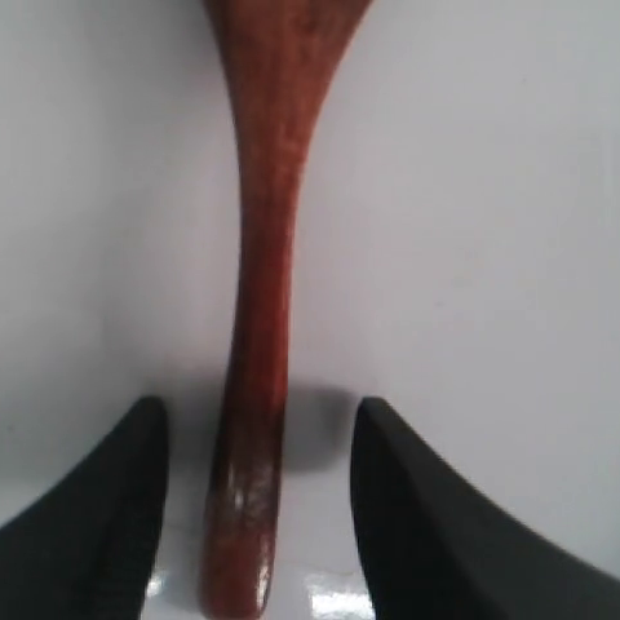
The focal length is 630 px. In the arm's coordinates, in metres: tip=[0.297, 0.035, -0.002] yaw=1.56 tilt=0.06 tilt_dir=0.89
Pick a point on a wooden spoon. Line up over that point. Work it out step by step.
Wooden spoon: at (280, 45)
Where the gripper would land: (261, 451)
Error right in the picture ≈ 0.000 m
Error up in the picture ≈ 0.072 m
Picture right, in the arm's axes = (cos(yaw), sin(yaw)) = (cos(1.56), sin(1.56)) = (0.011, 1.000)
Picture up, in the arm's axes = (-sin(yaw), cos(yaw)) = (-1.000, 0.011)
Move = error right × picture right + error up × picture up = 0.000 × (0.011, 1.000) + 0.072 × (-1.000, 0.011) = (-0.072, 0.001) m
Goal = tip + move = (0.297, 0.035) + (-0.072, 0.001) = (0.225, 0.036) m
Length of the move = √((-0.072)² + 0.001²) = 0.072 m
Already lined up (within 0.02 m)? 0.072 ≥ 0.02, so no
